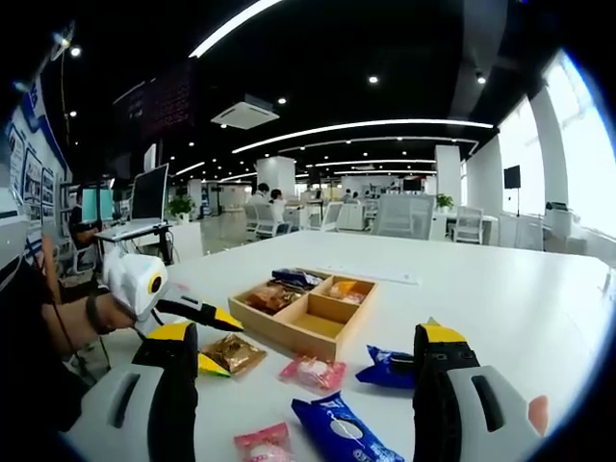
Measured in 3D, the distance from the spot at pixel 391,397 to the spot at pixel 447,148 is 5.9 meters.
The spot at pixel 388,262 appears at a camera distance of 0.6 meters.
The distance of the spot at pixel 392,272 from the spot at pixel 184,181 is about 6.3 meters.
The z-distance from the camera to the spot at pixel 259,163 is 5.2 meters.
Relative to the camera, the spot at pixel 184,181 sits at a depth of 5.2 meters.
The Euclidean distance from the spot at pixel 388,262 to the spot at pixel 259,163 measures 5.2 meters.
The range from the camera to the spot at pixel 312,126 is 4.1 meters.
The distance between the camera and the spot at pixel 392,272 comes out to 0.5 meters.
